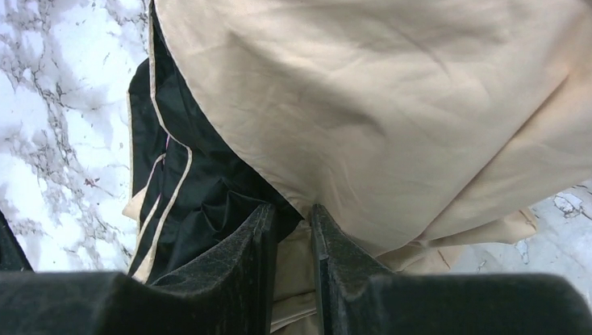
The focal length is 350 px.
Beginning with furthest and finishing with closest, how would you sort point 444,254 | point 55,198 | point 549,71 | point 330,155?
point 55,198 > point 444,254 > point 330,155 > point 549,71

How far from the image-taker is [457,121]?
0.077m

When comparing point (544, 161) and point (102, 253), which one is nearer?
point (544, 161)

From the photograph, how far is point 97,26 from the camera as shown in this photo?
0.848ft

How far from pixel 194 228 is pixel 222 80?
75 millimetres

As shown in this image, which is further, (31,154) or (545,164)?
(31,154)

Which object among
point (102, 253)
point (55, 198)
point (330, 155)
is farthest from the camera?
point (55, 198)

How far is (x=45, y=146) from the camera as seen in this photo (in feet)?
0.850

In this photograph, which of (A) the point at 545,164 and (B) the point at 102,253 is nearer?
(A) the point at 545,164

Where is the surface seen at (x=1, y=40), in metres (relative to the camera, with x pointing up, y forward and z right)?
(0.115, 0.322, -0.267)

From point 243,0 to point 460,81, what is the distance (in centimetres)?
5.1

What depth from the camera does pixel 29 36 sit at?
11.82 inches

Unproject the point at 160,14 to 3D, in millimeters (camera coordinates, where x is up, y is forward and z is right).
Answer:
(41, 95, -37)

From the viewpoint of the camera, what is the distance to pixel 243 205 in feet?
0.463

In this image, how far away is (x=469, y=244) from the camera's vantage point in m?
0.124

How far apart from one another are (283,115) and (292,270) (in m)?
0.068

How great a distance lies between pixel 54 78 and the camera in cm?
27.1

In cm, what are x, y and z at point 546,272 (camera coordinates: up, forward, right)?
(-3.5, 11.4, 8.5)

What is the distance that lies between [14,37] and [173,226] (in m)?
0.285

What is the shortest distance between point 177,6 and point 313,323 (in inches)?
4.76

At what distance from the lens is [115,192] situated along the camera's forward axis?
0.217m

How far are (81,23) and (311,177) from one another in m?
0.255

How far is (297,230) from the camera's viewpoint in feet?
0.456
